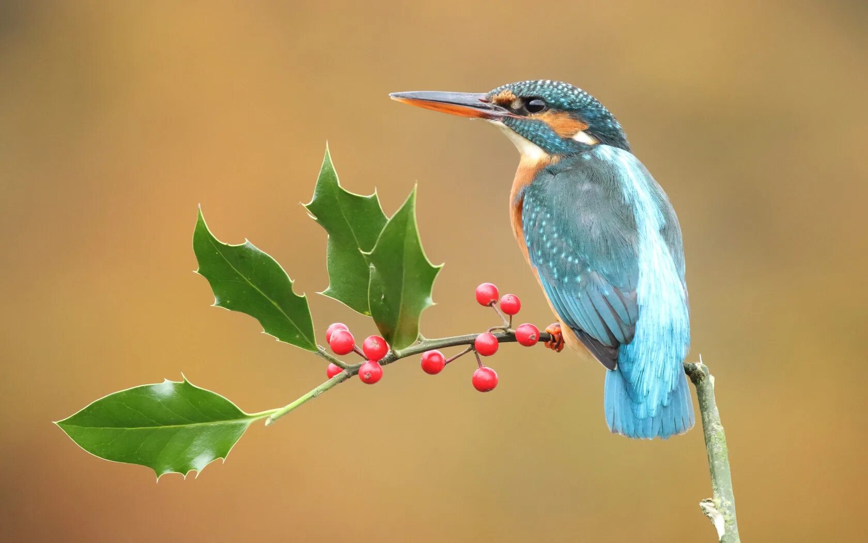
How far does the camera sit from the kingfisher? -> 17.3 inches
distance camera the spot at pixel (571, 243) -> 17.7 inches
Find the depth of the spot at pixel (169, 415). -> 12.5 inches
